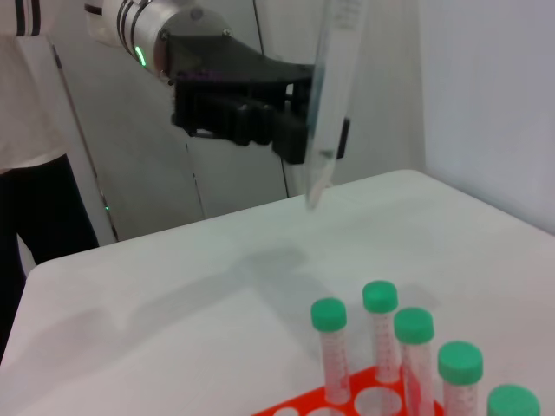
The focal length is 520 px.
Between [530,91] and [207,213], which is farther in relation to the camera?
[207,213]

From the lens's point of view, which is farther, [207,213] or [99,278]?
[207,213]

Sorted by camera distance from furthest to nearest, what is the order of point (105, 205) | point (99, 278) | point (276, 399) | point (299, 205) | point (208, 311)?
point (105, 205) → point (299, 205) → point (99, 278) → point (208, 311) → point (276, 399)

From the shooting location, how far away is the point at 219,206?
6.795 ft

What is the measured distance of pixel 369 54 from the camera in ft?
3.84

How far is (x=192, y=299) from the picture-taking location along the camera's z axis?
599mm

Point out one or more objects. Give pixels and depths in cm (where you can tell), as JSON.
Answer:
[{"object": "tube", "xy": [334, 96]}, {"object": "person", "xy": [35, 173], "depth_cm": 114.0}]

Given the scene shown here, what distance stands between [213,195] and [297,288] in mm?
1493

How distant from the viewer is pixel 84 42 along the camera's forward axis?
176.2cm

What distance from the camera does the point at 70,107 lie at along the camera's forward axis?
180.9 centimetres

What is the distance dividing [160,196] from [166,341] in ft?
5.00

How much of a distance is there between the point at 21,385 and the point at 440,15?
65.3cm

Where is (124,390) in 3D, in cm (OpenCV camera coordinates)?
(-14.2, 16.2, 47.3)

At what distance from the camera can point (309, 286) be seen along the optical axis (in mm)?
588

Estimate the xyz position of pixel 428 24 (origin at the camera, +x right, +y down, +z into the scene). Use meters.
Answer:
(0.200, -0.255, 0.730)

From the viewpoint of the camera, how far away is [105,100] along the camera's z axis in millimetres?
1842

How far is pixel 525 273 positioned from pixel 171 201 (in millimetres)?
1625

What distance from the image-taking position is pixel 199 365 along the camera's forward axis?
49.0 centimetres
